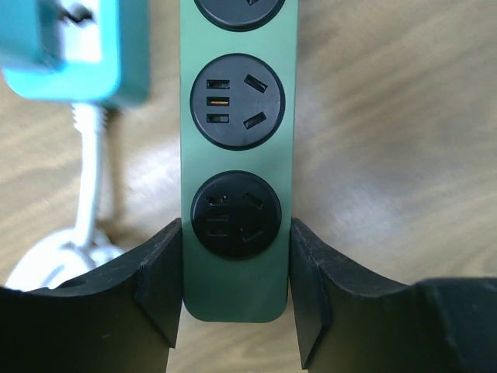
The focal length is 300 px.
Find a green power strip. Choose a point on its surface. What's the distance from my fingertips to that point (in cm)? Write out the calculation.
Where the fingertips would meet: pixel (238, 224), depth: about 14.9 cm
Green power strip: pixel (234, 285), depth: about 12.8 cm
Forward = object depth - fingertip depth = 12.8 - 14.9 = -2.1 cm
Right of the fingertips: about -0.1 cm
Down from the fingertips: about 2.4 cm
Straight-line distance = sqrt(forward^2 + right^2 + down^2) = sqrt((-2.1)^2 + (-0.1)^2 + 2.4^2) = 3.2 cm
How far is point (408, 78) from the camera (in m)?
0.139
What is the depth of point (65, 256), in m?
0.133
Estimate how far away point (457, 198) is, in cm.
14.5
